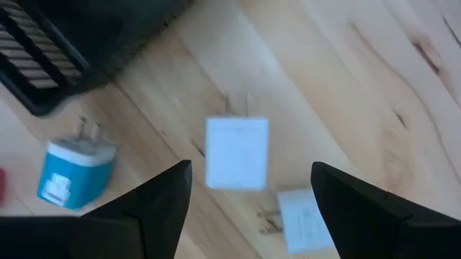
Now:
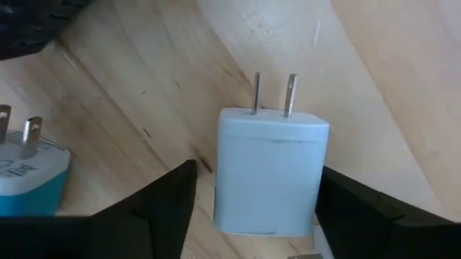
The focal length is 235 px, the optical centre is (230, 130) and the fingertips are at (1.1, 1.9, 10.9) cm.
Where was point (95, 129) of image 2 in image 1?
[132, 133]
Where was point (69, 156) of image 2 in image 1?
[115, 150]
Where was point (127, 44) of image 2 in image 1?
[153, 81]
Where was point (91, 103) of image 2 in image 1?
[130, 116]
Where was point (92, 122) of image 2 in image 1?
[130, 128]
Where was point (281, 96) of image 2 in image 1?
[244, 106]
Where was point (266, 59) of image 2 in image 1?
[235, 86]
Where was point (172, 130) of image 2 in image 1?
[179, 131]
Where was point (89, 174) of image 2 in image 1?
[127, 162]
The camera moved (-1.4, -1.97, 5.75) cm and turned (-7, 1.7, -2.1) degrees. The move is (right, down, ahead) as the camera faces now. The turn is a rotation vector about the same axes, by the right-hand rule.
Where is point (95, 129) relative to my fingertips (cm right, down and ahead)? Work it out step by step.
In image 1: (132, 133)
Lens distortion: small
Corrected for the turn = (132, 133) rotated by (7, -1.7, 2.1) degrees = (123, 100)
Shift in y = 100 - 129 = -29 px
Pixels from centre = 100 - 130 = -30 px
Depth = (focal length * move down - pixels from centre * move ahead) / shift = (235 * (-1.97) - (-30) * 5.75) / (-29) = (-462.95 - (-172.5)) / (-29) = -290.45 / (-29) = 10.0 cm
Right of the camera = (x - centre x) * depth / focal length = (95 - 230) * 10.0 / 235 = -5.7 cm
Down from the camera = (y - centre y) * depth / focal length = (129 - 130) * 10.0 / 235 = 0.0 cm
From the fingertips = (right, down, depth) - fingertips = (-5.7, 0.0, 10.0) - (1.1, 1.9, 10.9) = (-6.8, -1.9, -0.9) cm
Is that point where the fingertips would close? no
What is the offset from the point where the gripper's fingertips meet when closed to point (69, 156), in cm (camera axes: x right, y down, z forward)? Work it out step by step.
In image 1: (115, 150)
Lens distortion: small
Corrected for the turn = (115, 150) rotated by (7, -1.7, 2.1) degrees = (106, 117)
Shift in y = 117 - 156 = -39 px
Pixels from centre = 117 - 130 = -13 px
Depth = (focal length * move down - pixels from centre * move ahead) / shift = (235 * (-1.97) - (-13) * 5.75) / (-39) = (-462.95 - (-74.75)) / (-39) = -388.2 / (-39) = 10.0 cm
Right of the camera = (x - centre x) * depth / focal length = (69 - 230) * 10.0 / 235 = -6.9 cm
Down from the camera = (y - centre y) * depth / focal length = (156 - 130) * 10.0 / 235 = 1.1 cm
From the fingertips = (right, down, depth) - fingertips = (-6.9, 1.1, 10.0) - (1.1, 1.9, 10.9) = (-8.0, -0.8, -0.9) cm
Is that point where the fingertips would close? no
